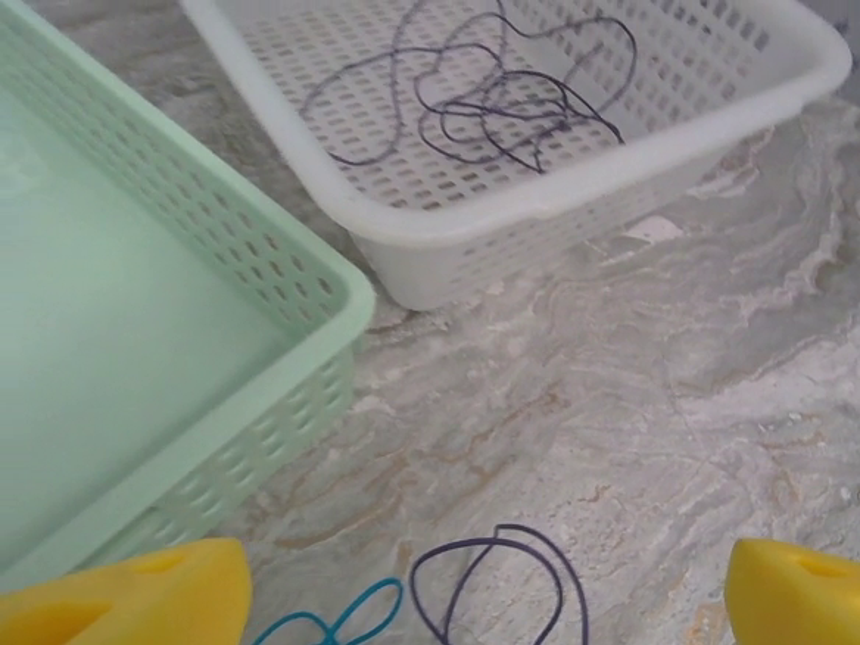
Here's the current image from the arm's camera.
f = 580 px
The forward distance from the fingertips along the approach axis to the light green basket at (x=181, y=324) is 17.7 centimetres.
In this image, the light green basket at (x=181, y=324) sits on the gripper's left.
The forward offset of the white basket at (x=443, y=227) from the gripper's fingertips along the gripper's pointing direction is 11.2 centimetres.
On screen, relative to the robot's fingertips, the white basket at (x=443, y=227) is higher.
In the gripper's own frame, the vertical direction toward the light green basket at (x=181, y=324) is down.
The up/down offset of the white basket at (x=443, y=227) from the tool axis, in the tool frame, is 2.9 centimetres up.
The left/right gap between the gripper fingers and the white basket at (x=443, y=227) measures 1.3 centimetres to the left.
